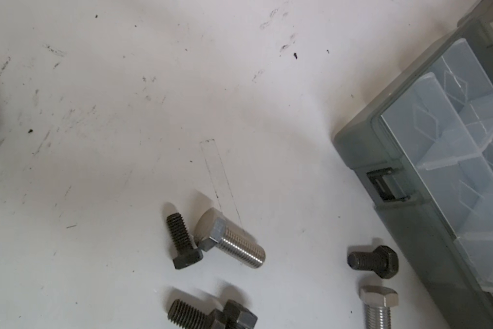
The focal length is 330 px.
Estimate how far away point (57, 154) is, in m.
0.20
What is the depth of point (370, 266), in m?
0.26
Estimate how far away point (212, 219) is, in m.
0.21
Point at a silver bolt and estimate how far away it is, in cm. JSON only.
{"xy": [218, 233], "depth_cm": 20.8}
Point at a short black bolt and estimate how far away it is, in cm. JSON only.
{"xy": [381, 261], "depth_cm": 25.7}
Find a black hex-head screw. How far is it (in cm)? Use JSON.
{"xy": [241, 320], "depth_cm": 20.5}
